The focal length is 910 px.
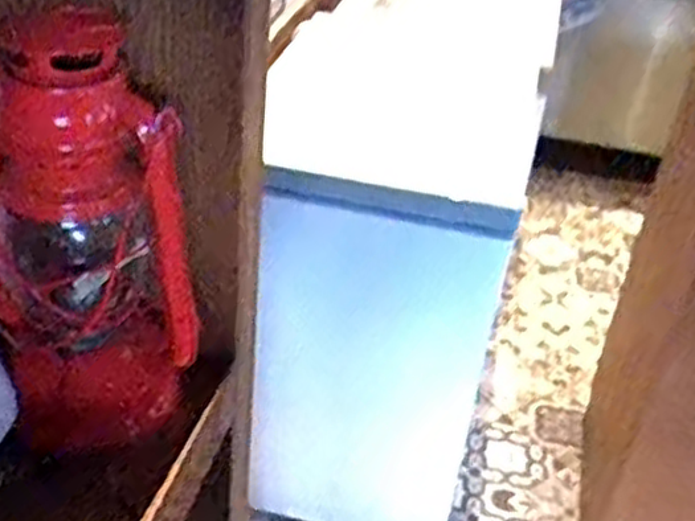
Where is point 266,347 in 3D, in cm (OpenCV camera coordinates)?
(-16.3, 17.5, 183.0)

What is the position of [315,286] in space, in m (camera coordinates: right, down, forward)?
(-0.059, 0.048, 1.692)

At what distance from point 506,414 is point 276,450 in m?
0.56

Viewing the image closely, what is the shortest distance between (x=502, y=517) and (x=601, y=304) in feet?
2.64

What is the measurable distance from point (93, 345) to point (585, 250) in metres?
2.45

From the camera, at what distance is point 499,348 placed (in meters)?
2.34

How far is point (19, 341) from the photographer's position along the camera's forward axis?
1.622 ft

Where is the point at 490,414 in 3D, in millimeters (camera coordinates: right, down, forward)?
(322, 348, 2066)

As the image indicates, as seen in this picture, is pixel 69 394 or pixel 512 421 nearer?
pixel 69 394

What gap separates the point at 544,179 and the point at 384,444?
1232mm

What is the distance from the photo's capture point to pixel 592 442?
1.99 metres

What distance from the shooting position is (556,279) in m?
2.54

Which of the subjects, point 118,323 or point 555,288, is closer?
point 118,323

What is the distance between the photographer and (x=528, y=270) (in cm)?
253.5

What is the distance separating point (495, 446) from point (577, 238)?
103.2 cm

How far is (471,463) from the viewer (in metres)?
1.97

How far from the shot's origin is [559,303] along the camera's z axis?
2.45 m

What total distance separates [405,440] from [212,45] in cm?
151.8

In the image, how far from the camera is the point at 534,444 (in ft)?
6.60

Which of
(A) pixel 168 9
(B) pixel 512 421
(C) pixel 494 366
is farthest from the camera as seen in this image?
(C) pixel 494 366

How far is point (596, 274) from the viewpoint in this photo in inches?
105.75

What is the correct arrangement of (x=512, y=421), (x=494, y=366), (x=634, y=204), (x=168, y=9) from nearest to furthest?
(x=168, y=9)
(x=512, y=421)
(x=494, y=366)
(x=634, y=204)
